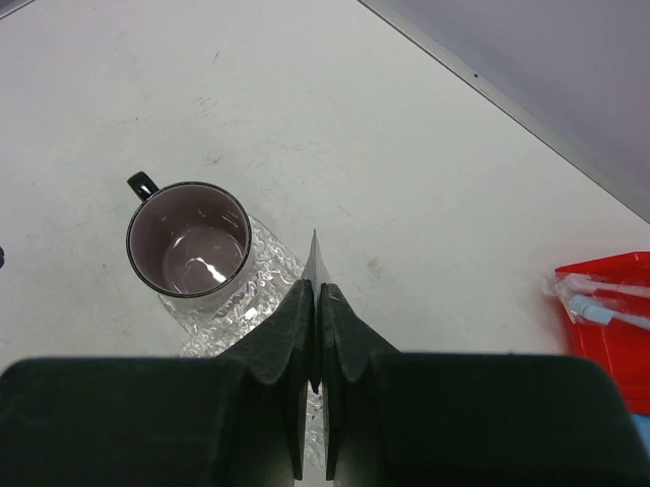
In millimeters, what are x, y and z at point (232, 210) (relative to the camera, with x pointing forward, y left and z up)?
(317, 72, 25)

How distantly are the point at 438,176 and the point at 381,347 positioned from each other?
0.379 metres

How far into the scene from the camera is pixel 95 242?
0.369 metres

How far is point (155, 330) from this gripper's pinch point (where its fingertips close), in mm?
255

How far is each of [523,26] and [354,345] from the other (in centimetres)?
48.1

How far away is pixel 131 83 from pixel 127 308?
243 millimetres

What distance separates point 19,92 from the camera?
408 mm

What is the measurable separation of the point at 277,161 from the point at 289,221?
0.068 metres

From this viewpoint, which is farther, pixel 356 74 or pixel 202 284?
pixel 356 74

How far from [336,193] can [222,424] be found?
0.385m

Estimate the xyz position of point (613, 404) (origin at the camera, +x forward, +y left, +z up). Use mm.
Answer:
(31, -23, -13)

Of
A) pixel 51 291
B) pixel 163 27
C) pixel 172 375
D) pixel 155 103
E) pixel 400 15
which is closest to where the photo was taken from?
pixel 172 375

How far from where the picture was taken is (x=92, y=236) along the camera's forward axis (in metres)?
0.370

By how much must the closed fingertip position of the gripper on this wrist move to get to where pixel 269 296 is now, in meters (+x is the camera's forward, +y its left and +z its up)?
(0.220, 0.046, -0.032)

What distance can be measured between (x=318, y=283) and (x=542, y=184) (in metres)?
0.407

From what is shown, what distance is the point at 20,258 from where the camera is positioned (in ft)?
1.170

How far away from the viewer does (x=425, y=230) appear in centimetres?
41.3

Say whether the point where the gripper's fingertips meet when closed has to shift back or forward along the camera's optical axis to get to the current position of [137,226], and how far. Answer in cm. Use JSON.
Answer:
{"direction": "forward", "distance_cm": 14.2}

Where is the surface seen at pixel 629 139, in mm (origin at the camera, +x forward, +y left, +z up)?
(440, -341, 114)

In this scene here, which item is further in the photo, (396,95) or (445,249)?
(396,95)

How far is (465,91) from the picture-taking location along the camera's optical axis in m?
0.476

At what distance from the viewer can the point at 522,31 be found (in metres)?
0.436

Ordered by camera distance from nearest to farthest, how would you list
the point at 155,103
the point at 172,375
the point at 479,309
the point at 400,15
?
1. the point at 172,375
2. the point at 479,309
3. the point at 155,103
4. the point at 400,15

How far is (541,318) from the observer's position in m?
0.398

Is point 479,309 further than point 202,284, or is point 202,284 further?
point 479,309

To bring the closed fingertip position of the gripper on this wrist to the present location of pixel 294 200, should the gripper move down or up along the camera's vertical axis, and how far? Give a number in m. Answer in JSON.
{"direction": "up", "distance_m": 0.061}

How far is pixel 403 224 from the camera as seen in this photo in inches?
16.22
